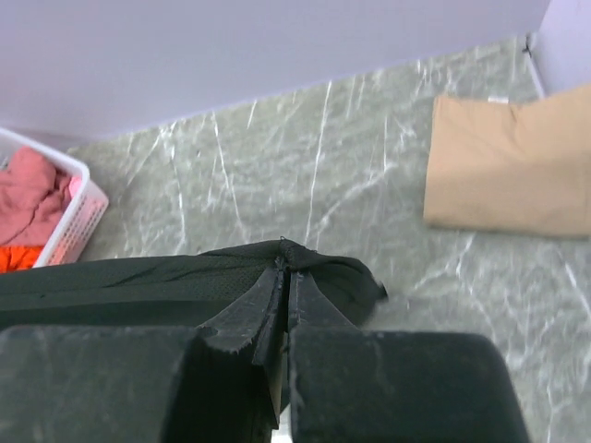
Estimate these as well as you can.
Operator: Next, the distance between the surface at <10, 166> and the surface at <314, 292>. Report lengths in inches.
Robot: Measured point to point, the surface at <10, 166> and the surface at <314, 292> are 32.7 inches apart.
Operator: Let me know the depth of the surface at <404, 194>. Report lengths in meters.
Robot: The distance between the lens and the surface at <404, 194> is 0.583 meters.
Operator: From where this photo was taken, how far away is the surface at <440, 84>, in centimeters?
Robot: From the lens, the surface at <440, 84> is about 62.3 centimeters away.
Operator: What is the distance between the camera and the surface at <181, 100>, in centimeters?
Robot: The surface at <181, 100> sits 70.2 centimeters from the camera.
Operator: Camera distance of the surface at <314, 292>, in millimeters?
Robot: In this image, the depth of the surface at <314, 292> is roughly 103 millimeters.
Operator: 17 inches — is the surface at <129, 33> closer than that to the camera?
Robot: Nope
